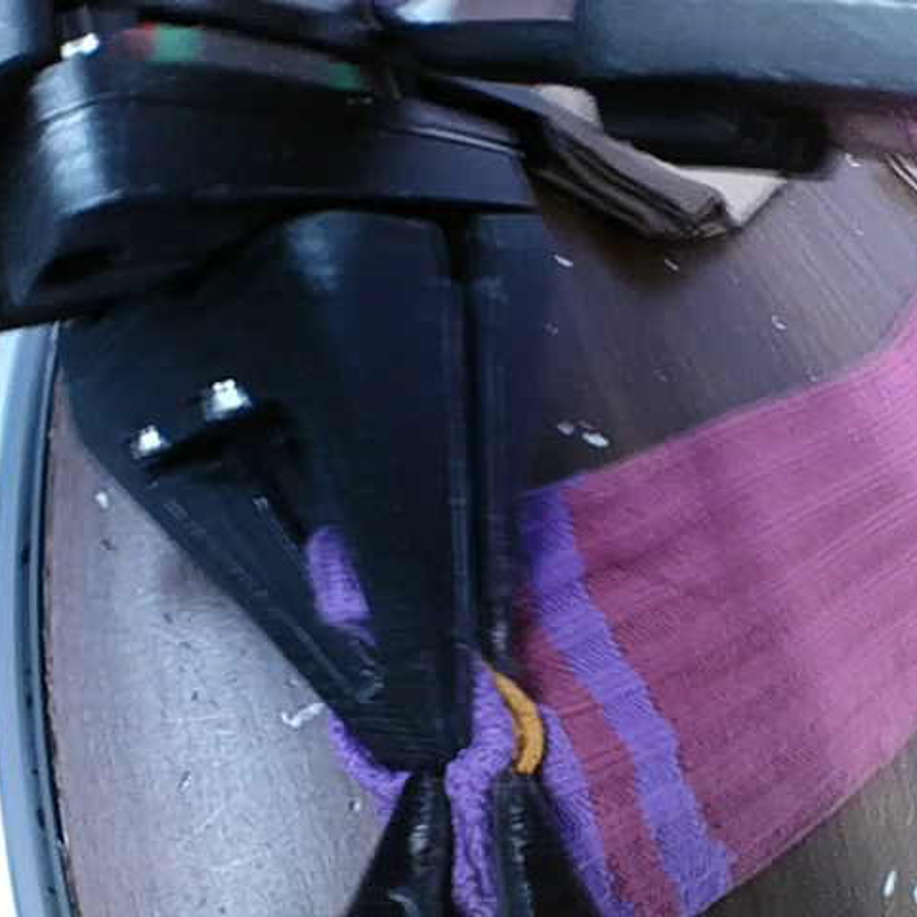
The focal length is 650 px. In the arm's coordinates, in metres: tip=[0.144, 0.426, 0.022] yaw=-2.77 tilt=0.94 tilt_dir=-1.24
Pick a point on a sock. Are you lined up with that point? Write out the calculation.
Sock: pixel (763, 597)
Spot straight below the gripper: (465, 803)
Offset right in the image: about 0.060 m
Offset up in the image: about 0.035 m
Image right, in the arm's axes = (cos(yaw), sin(yaw)) = (cos(-2.77), sin(-2.77)) = (-0.932, -0.363)
Image up, in the arm's axes = (-sin(yaw), cos(yaw)) = (0.363, -0.932)
Move = offset right * image right + offset up * image up = 0.060 * (-0.932, -0.363) + 0.035 * (0.363, -0.932) = (-0.043, -0.054) m
Goal = tip + move = (0.144, 0.426) + (-0.043, -0.054) = (0.101, 0.372) m
Length of the move = sqrt((-0.043)^2 + (-0.054)^2) = 0.069 m
Lined up (within 0.02 m)? 0.069 >= 0.02, so no
